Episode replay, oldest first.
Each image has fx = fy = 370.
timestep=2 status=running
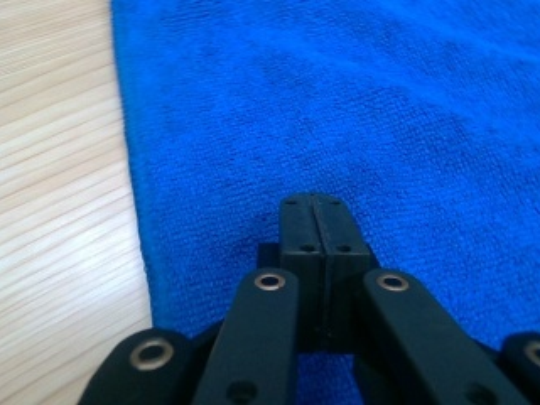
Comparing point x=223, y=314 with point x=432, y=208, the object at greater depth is point x=432, y=208.
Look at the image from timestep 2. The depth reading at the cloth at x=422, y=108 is 14.7cm.
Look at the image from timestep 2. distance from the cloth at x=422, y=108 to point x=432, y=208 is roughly 4.4cm
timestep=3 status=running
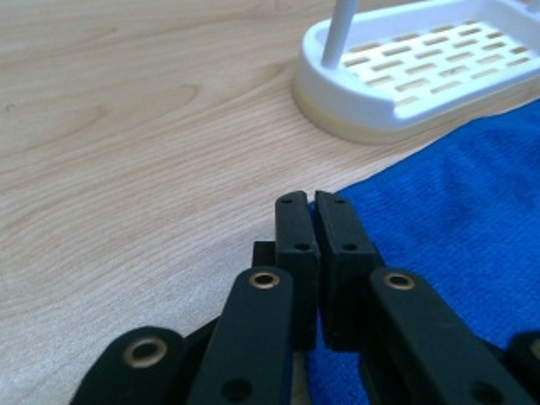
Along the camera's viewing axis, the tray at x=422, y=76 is 18.4cm out.
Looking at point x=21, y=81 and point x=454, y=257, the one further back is point x=21, y=81.
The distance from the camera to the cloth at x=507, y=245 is 13.6cm.
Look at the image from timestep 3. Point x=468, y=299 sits 10.5cm from the camera.
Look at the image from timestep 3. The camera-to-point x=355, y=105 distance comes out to 15.4cm.
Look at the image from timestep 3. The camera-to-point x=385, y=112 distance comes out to 15.4cm.
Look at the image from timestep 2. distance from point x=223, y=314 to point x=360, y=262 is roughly 4.1cm
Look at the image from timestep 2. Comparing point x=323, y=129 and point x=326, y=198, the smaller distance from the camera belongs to point x=326, y=198.
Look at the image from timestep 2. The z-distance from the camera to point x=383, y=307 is 6.4cm.
